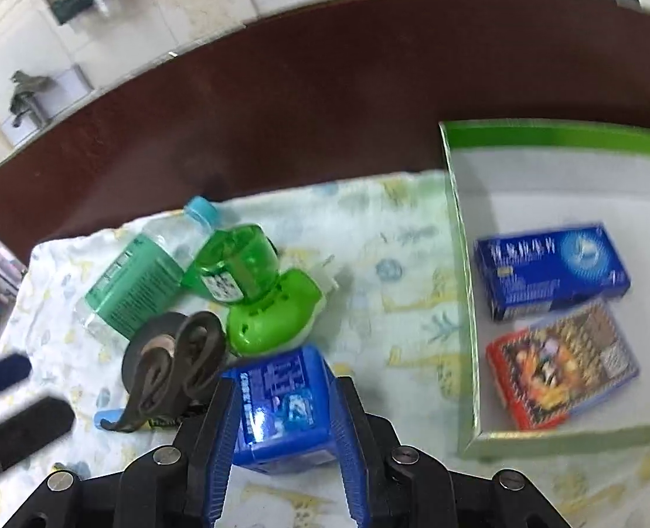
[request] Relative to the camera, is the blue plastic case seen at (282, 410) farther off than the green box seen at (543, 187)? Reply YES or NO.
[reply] NO
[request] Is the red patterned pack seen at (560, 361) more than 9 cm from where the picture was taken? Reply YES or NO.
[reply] YES
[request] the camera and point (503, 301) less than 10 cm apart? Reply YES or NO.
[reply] NO
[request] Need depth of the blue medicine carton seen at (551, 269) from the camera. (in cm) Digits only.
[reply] 19.9
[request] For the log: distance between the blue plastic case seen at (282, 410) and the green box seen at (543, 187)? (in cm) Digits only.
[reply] 25.9
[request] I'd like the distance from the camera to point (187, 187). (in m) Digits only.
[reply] 0.311
